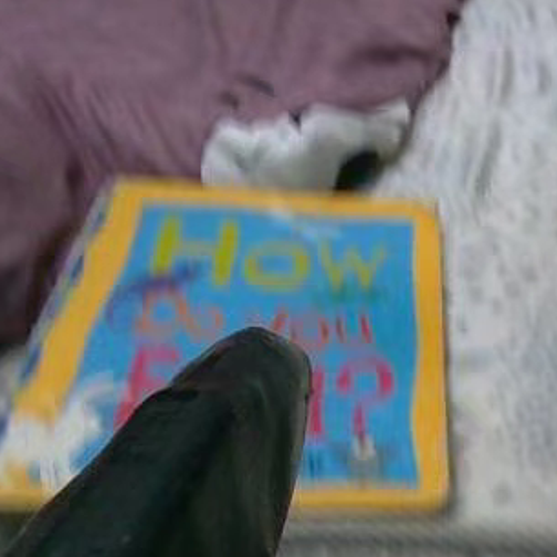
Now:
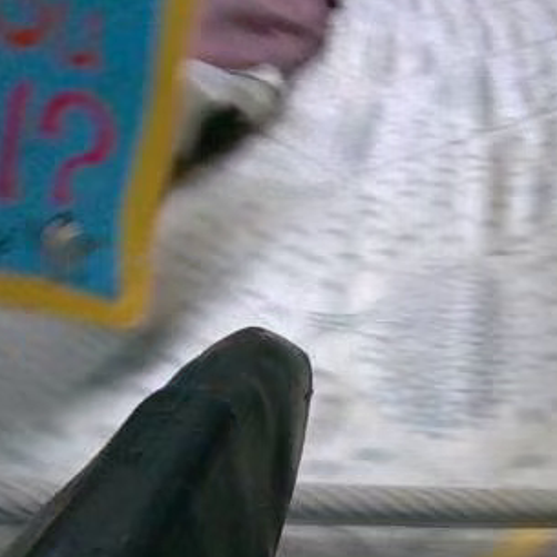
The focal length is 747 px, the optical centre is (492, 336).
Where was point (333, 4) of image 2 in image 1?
[453, 19]
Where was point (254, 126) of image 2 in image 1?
[386, 163]
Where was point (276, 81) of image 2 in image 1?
[405, 114]
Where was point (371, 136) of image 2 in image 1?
[492, 164]
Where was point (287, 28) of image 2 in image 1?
[414, 53]
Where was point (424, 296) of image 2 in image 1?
[544, 336]
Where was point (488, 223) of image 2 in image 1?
out of view
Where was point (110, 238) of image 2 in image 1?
moved
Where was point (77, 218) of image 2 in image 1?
moved
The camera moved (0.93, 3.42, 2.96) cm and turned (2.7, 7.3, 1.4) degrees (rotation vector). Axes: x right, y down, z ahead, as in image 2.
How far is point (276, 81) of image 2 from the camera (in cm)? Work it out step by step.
In image 1: (405, 114)
Lens distortion: small
With the camera's turn undone = (405, 114) rotated by (-2.7, -7.3, -1.4) degrees = (303, 150)
Shift in y = 150 - 81 = 69 px
Pixels from centre = 150 - 336 = -186 px
Depth = (focal length · move down - pixels from centre · move ahead) / shift = (747 · 3.42 - (-186) · 2.96) / 69 = (2554.74 - (-550.56)) / 69 = 3105.3 / 69 = 45.0 cm
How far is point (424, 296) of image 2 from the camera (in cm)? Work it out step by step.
In image 1: (544, 336)
Lens distortion: small
With the camera's turn undone = (544, 336) rotated by (-2.7, -7.3, -1.4) degrees = (449, 371)
Shift in y = 371 - 296 = 75 px
Pixels from centre = 371 - 336 = 35 px
Depth = (focal length · move down - pixels from centre · move ahead) / shift = (747 · 3.42 - 35 · 2.96) / 75 = (2554.74 - 103.6) / 75 = 2451.14 / 75 = 32.7 cm
